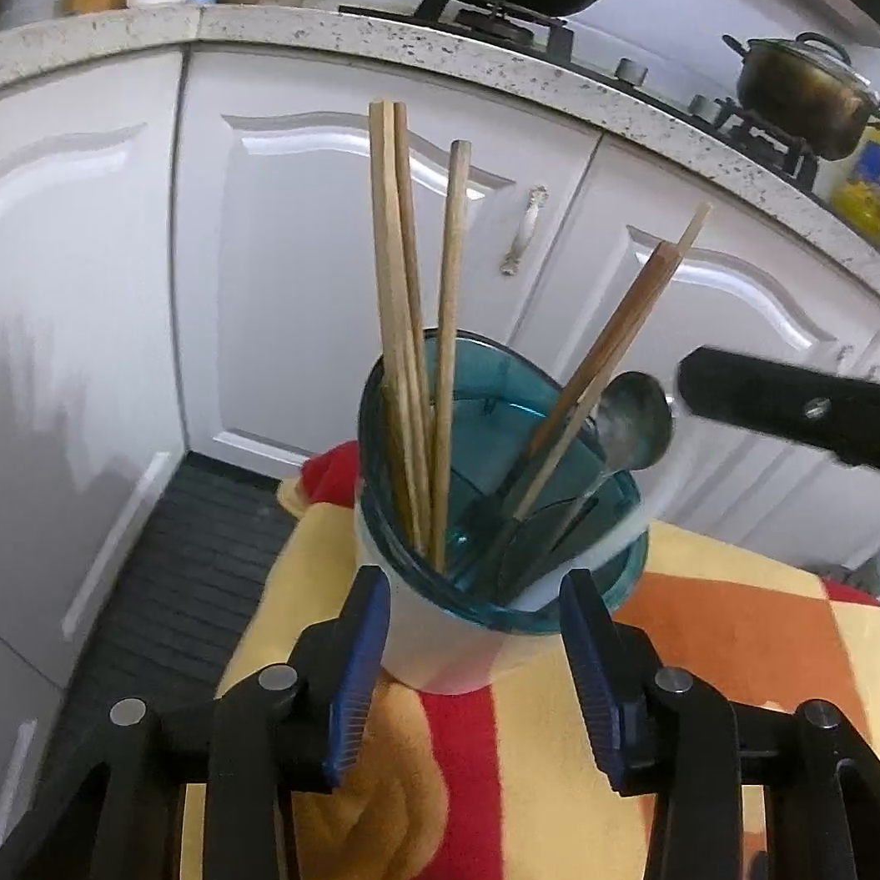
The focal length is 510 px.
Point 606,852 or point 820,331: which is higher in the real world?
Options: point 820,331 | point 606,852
point 820,331
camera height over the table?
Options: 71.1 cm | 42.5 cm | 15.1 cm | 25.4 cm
25.4 cm
